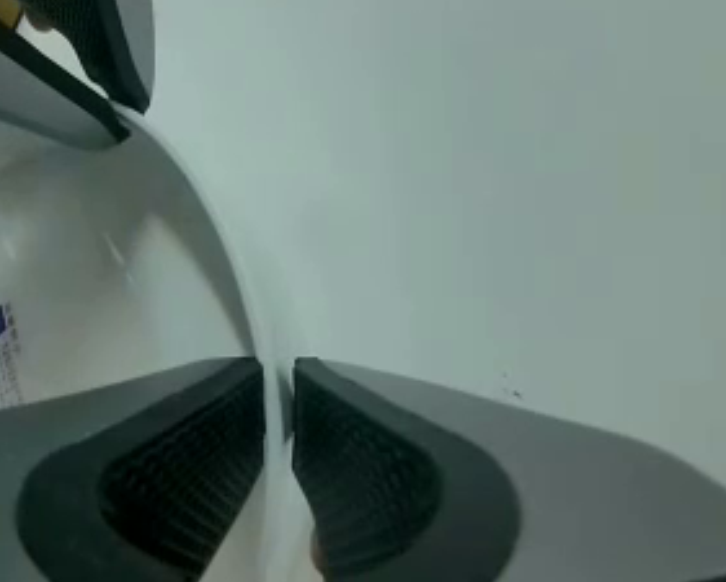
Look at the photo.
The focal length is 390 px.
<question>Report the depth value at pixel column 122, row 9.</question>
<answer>8.8 cm</answer>
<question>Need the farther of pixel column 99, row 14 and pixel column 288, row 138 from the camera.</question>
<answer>pixel column 288, row 138</answer>
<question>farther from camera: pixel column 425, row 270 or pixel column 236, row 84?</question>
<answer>pixel column 236, row 84</answer>
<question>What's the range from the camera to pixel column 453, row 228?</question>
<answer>17.4 cm</answer>
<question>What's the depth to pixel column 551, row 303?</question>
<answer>15.8 cm</answer>
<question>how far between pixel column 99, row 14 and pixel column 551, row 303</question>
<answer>19.7 cm</answer>
